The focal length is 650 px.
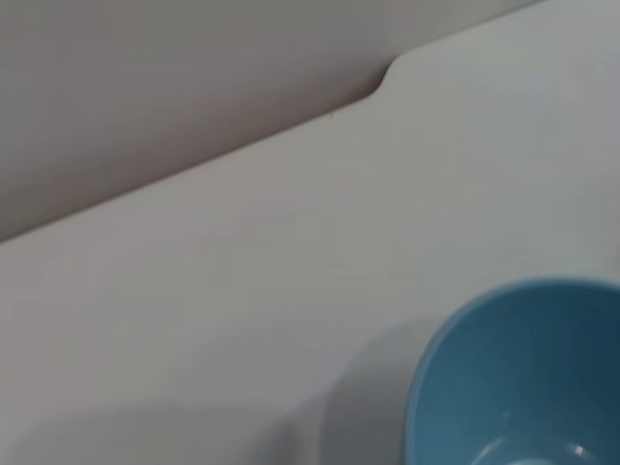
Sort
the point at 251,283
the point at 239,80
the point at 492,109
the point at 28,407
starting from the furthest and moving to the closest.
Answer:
the point at 492,109
the point at 239,80
the point at 251,283
the point at 28,407

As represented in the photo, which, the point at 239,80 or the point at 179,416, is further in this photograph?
the point at 239,80

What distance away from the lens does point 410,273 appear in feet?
1.059

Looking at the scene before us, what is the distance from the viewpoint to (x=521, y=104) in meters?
0.427

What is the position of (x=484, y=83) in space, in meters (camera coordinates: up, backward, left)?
(0.099, -0.437, -0.116)

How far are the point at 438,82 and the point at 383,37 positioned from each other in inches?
1.85

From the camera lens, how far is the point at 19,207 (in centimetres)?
32.8

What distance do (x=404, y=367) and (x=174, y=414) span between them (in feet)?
0.327

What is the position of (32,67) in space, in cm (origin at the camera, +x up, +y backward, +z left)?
(6.9, -27.9, 11.6)

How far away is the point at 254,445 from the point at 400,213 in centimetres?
14.9

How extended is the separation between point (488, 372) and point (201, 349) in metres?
0.118

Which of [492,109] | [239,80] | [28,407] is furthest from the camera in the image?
[492,109]

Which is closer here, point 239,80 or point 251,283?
point 251,283

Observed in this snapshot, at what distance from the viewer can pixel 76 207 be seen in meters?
0.352

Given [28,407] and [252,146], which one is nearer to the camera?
[28,407]

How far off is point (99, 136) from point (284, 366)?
0.149 meters

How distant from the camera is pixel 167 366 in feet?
0.896

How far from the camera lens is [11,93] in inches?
11.07

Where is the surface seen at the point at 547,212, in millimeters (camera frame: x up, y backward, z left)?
(11, -365, -131)

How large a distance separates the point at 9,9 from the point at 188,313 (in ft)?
0.463

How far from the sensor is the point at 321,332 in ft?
0.965

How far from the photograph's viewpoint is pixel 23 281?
0.291 meters

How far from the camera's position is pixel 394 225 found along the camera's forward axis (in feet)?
1.124
